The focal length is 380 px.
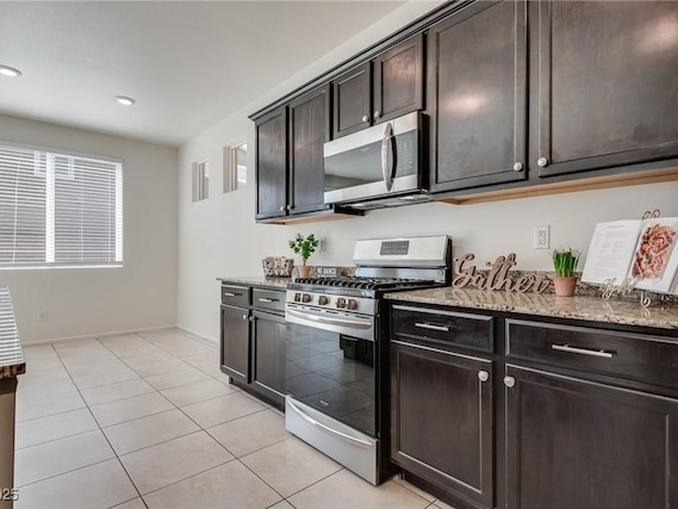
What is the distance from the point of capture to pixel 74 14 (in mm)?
2523

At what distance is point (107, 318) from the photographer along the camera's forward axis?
508cm

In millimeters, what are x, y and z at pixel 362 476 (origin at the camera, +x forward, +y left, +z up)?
(1915, -118, -1104)

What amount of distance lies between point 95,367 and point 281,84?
327 centimetres

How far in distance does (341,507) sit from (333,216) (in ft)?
6.21

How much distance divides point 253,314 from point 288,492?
1.35 m

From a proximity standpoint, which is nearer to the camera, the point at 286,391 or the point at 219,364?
the point at 286,391

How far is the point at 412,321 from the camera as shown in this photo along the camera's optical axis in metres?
1.79

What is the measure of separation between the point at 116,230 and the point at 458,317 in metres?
5.05

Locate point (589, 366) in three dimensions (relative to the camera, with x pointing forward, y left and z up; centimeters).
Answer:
(127, -82, -37)

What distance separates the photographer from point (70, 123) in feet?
15.1

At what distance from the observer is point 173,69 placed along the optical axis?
3.29 meters

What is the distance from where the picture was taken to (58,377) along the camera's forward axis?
3.39 meters

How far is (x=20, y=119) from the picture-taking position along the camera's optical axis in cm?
442

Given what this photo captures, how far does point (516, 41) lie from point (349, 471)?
2.21 meters

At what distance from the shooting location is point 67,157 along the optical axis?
15.6 ft

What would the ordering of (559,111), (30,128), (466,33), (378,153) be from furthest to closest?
(30,128) → (378,153) → (466,33) → (559,111)

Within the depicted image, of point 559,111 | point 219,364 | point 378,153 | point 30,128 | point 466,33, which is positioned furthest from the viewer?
point 30,128

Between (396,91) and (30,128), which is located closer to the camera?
(396,91)

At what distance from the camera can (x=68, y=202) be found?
479 centimetres

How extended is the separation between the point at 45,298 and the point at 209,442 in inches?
146

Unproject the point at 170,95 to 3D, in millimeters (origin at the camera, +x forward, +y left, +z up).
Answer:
(3843, 1698, 1601)
